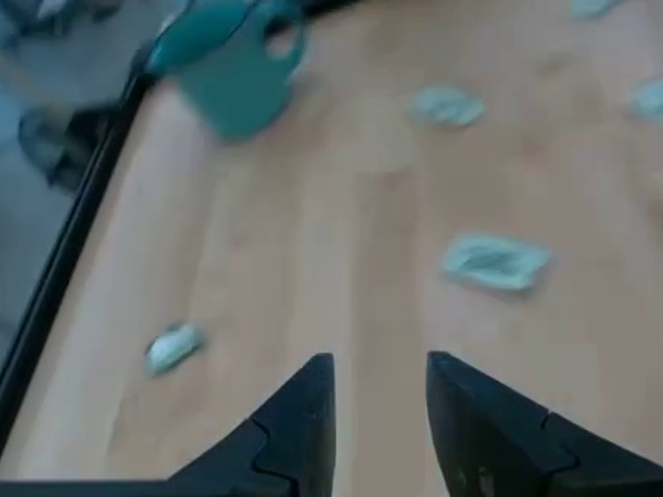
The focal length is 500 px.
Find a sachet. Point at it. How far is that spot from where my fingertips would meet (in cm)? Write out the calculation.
Where the fingertips would meet: pixel (377, 368), depth ≈ 11.0 cm
Sachet: pixel (496, 263), depth ≈ 31.1 cm
Ahead = object depth − fingertip depth = 31.1 − 11.0 = 20.1 cm
Right of the fingertips ≈ 9.3 cm
Down from the fingertips ≈ -3.1 cm
Total distance = √(ahead² + right² + down²) = √(20.1² + 9.3² + (-3.1)²) = 22.4 cm
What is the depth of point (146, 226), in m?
0.493
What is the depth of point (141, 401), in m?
0.371
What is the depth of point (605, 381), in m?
0.252
